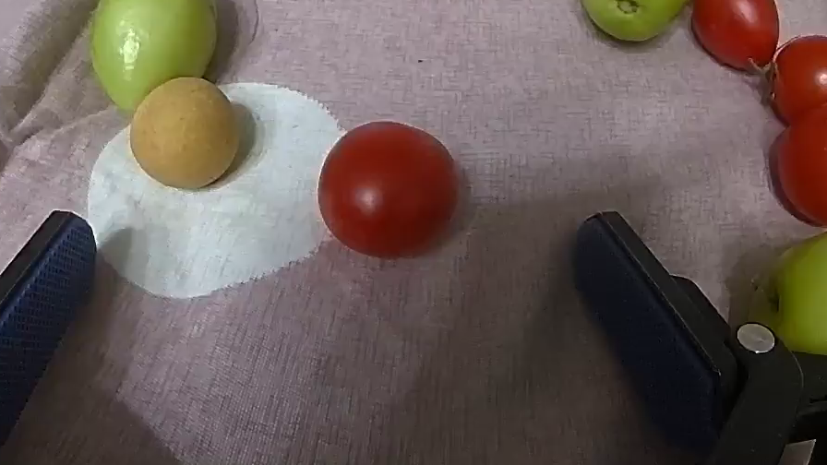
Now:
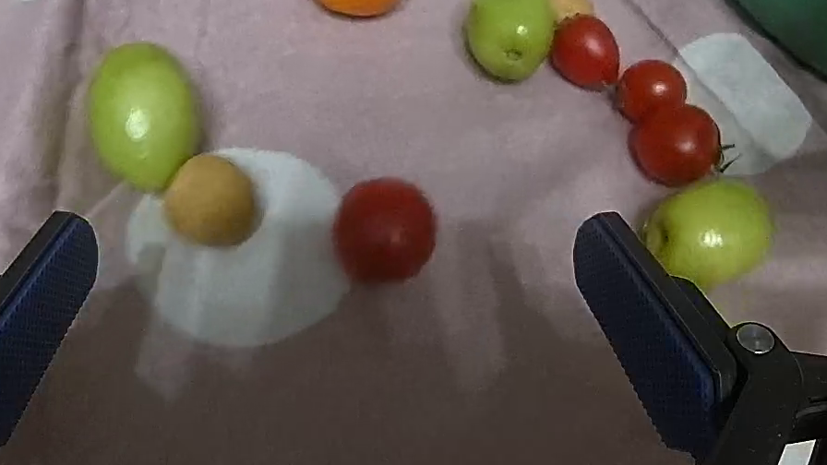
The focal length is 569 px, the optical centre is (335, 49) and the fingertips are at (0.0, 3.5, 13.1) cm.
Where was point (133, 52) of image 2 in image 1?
out of view
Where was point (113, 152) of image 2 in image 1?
[100, 64]
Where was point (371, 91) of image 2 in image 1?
[444, 36]
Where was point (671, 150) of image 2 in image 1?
[825, 168]
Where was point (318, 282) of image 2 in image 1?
[288, 243]
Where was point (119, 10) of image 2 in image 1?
out of view
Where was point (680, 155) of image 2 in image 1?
out of view
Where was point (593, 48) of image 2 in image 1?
[744, 13]
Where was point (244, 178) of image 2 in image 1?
[229, 109]
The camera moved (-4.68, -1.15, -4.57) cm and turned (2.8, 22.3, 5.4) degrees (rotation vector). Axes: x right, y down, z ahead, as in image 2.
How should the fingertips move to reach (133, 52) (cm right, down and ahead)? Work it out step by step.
Match in image 1: out of view, so can't triangulate
Depth ≈ 16.8 cm
Right of the camera ≈ -6.3 cm
Down from the camera ≈ 0.1 cm
Offset = (right, down, depth) - fingertips = (-6.3, 0.1, 16.8) - (0.0, 3.5, 13.1) = (-6.3, -3.4, 3.7) cm
Between the fingers? no
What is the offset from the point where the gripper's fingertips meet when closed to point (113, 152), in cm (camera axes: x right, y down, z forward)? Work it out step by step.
Match in image 1: (100, 64)
Lens distortion: small
Without the rotation = (100, 64) rotated by (-2.8, -22.3, -5.4) degrees = (-225, 142)
Disparity in x = -225 - 113 = -338 px
Pixels from centre = -225 - 335 = -560 px
Depth = (focal length × move right - pixels from centre × move ahead) / disparity = (569 × (-4.68) - (-560) × (-4.57)) / (-338) = (-2662.92 - 2559.2) / (-338) = -5222.12 / (-338) = 15.5 cm
Right of the camera ≈ -6.4 cm
Down from the camera ≈ 3.0 cm
Offset = (right, down, depth) - fingertips = (-6.4, 3.0, 15.5) - (0.0, 3.5, 13.1) = (-6.4, -0.5, 2.4) cm
Between the fingers? no
